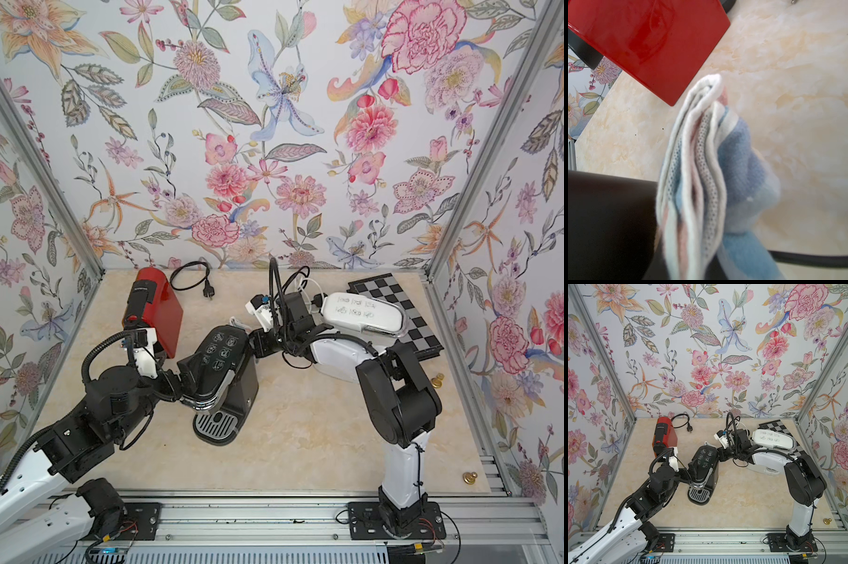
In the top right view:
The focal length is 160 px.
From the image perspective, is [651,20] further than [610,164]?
No

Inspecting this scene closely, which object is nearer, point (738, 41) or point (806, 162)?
point (806, 162)

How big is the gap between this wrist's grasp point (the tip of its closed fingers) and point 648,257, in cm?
6.1

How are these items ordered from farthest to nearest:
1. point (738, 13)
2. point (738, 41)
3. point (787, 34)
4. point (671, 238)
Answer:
1. point (738, 13)
2. point (738, 41)
3. point (787, 34)
4. point (671, 238)

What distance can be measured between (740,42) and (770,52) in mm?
58

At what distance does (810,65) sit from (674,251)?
0.746 ft

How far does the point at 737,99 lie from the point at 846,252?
0.176 meters

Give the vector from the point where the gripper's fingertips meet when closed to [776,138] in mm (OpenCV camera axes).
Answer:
(91, -49, 100)

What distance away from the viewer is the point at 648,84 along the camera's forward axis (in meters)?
0.252

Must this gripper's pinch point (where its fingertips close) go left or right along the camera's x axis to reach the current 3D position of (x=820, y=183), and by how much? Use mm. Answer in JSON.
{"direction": "right", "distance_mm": 117}

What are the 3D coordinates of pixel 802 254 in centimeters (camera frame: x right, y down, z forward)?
(8.1, 9.4, 15.8)

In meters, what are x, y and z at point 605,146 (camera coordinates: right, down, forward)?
(-0.282, 0.015, 0.389)

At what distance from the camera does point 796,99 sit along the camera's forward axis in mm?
198

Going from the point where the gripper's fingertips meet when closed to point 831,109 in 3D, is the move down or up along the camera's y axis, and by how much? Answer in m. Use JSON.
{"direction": "up", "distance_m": 0.076}

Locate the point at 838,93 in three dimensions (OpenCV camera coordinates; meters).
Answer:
(0.130, -0.044, 0.182)

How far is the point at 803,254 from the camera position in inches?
6.20

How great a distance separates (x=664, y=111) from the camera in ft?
1.009

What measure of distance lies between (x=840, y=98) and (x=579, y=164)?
0.611 m

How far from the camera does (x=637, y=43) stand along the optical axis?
21.3 cm

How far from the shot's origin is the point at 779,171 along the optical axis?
185mm

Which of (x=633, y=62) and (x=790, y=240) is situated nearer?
(x=790, y=240)

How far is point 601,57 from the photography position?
210 mm

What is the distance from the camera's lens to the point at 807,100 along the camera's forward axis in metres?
0.193

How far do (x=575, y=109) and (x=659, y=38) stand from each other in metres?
0.494

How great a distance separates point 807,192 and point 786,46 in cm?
17.0

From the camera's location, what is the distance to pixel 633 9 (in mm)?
192

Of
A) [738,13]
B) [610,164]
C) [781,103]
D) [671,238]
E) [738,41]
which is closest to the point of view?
[671,238]
